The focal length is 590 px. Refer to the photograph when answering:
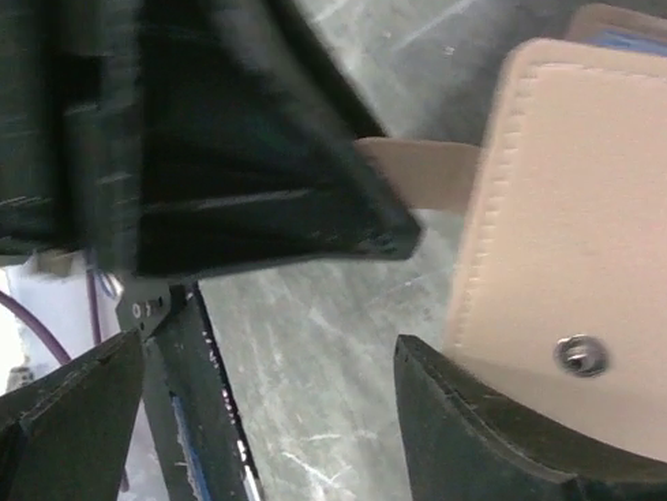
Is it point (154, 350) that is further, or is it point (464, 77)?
point (154, 350)

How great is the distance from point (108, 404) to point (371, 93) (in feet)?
0.475

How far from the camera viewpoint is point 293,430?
27.1cm

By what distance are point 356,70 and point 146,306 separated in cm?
22.6

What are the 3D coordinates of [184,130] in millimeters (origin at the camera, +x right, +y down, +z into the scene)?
(-32, -26, 125)

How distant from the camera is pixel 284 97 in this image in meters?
0.121

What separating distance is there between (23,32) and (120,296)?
36.5 centimetres

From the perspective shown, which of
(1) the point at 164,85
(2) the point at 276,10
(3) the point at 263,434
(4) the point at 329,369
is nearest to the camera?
(1) the point at 164,85

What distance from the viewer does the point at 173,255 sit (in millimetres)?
140

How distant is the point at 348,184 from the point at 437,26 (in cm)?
7.6

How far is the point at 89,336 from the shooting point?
0.499 m

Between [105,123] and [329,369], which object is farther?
[329,369]

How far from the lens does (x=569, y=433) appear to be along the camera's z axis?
0.285ft

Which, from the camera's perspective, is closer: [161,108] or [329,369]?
[161,108]

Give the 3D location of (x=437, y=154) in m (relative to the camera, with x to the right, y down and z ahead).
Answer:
(0.026, -0.025, 0.157)

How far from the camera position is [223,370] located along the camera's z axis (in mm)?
327

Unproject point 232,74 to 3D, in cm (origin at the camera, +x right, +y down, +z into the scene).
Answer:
(-2.0, -3.5, 11.8)

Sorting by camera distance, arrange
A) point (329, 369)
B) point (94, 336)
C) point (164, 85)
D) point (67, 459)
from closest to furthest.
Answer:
point (67, 459), point (164, 85), point (329, 369), point (94, 336)

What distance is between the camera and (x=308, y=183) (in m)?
0.142

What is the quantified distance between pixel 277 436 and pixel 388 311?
106mm

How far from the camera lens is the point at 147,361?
0.397m

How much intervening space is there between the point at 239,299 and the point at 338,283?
0.083 meters

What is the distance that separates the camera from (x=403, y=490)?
0.714ft
